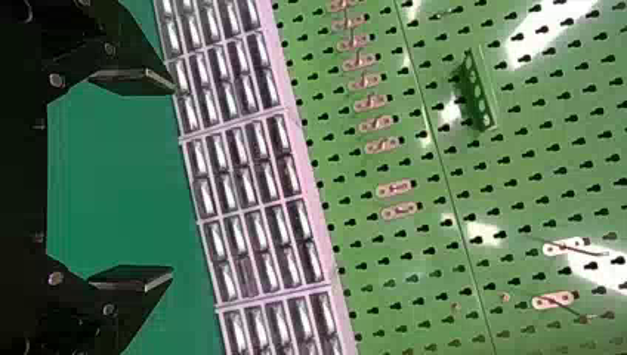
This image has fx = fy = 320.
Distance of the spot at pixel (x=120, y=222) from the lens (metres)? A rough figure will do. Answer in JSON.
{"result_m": 0.42}
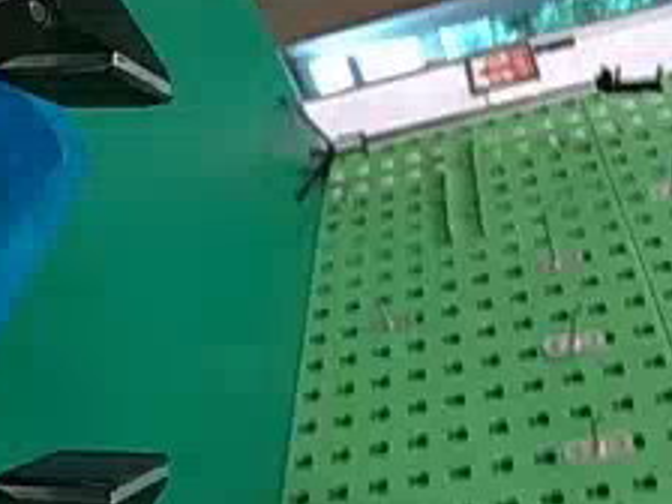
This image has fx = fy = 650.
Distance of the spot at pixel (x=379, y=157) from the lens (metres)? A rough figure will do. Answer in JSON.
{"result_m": 1.25}
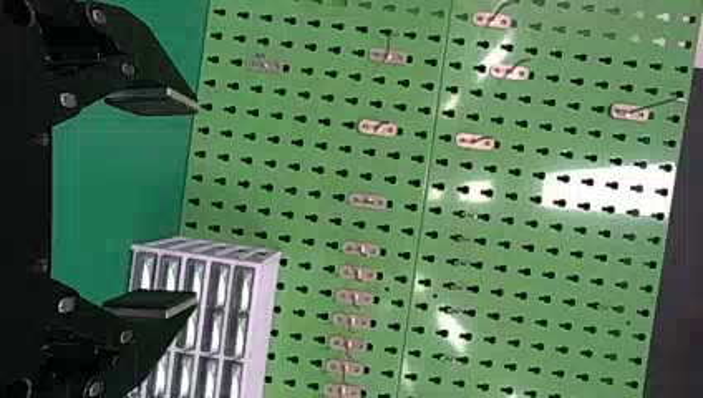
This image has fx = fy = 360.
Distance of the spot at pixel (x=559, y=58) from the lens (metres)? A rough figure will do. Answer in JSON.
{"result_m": 0.72}
